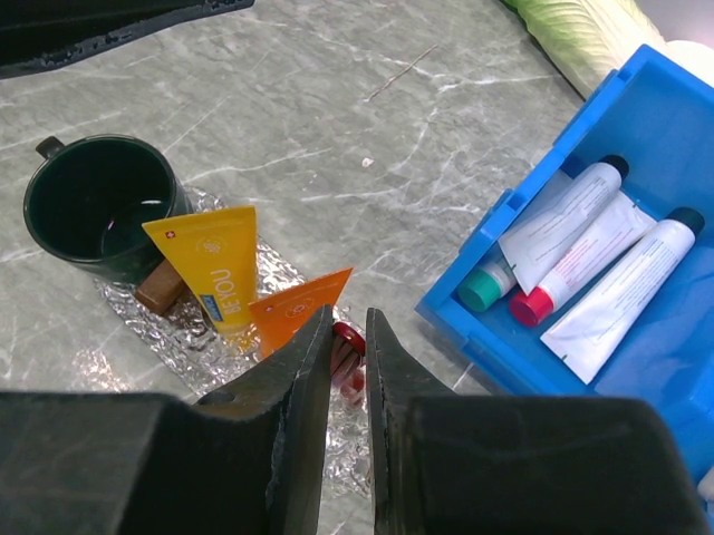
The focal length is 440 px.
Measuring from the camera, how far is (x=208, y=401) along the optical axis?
73 mm

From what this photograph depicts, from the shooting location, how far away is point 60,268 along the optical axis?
341 millimetres

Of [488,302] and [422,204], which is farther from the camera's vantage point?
[422,204]

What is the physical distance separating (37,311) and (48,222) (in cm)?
9.6

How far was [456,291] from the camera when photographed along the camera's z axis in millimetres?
345

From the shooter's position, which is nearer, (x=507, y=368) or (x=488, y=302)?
(x=507, y=368)

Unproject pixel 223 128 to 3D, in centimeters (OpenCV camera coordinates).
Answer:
(-12.7, -12.3, 39.3)

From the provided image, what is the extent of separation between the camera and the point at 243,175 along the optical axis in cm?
37.9

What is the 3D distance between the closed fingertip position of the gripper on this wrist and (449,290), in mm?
145

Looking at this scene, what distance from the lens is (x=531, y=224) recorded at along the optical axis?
0.33 meters

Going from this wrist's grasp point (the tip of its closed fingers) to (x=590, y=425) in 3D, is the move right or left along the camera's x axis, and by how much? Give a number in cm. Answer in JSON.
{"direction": "right", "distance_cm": 2.2}

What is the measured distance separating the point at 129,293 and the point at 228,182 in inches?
4.71

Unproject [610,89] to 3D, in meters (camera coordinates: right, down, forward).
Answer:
(0.167, -0.120, 0.296)

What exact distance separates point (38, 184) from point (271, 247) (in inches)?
6.25

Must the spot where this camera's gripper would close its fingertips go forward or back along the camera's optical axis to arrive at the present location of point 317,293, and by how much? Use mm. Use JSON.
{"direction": "forward", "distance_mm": 43}

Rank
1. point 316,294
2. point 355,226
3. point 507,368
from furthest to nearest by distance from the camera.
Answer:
point 355,226, point 507,368, point 316,294

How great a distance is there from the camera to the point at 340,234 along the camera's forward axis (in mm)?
367

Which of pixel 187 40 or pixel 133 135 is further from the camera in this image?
pixel 187 40

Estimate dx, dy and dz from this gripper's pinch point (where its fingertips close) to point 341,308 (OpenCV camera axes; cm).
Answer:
(-1.3, 1.5, 19.7)

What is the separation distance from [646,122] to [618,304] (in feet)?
0.47

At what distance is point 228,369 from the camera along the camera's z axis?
323 millimetres

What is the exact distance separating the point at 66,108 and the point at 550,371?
1.543 ft

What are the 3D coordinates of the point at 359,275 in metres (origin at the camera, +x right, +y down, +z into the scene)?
(-0.004, 0.009, 0.356)

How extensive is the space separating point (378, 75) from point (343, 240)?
0.582 feet

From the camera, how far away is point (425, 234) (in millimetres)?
372

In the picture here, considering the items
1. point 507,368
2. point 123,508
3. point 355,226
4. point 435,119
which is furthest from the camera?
point 435,119

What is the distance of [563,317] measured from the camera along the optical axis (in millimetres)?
342
